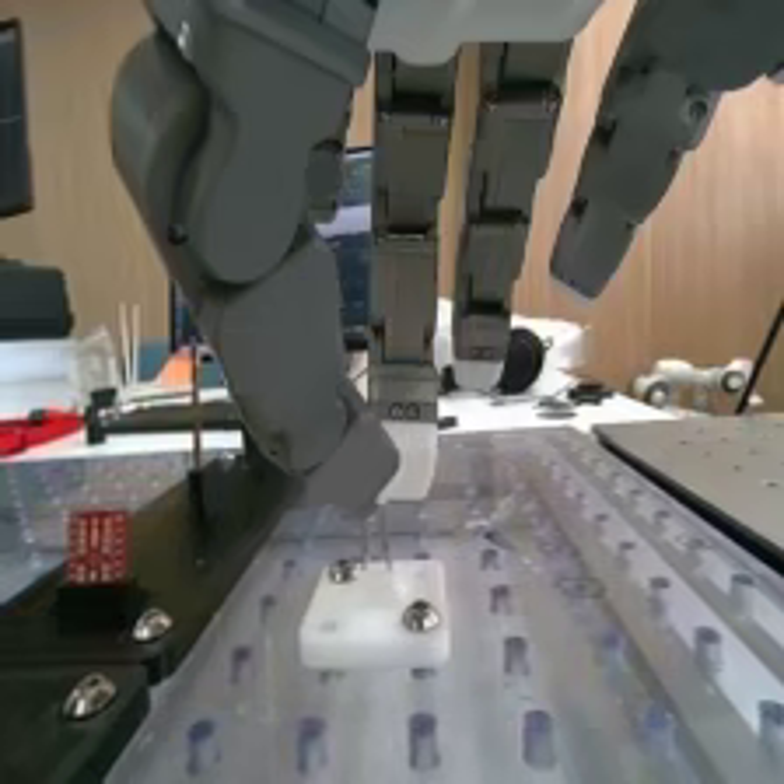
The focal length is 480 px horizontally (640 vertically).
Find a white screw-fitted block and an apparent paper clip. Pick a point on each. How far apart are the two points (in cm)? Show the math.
White screw-fitted block: pixel (365, 638), depth ≈ 12.3 cm
Apparent paper clip: pixel (383, 533), depth ≈ 20.1 cm
Difference across the image ≈ 0.3 cm
Depth difference = 20.1 - 12.3 = 7.8 cm
Straight-line distance = sqrt(difference across the image^2 + depth difference^2) = sqrt(0.3^2 + 7.8^2) = 7.8 cm
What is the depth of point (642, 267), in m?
2.44
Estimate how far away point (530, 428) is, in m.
0.35
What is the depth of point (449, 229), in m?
2.63
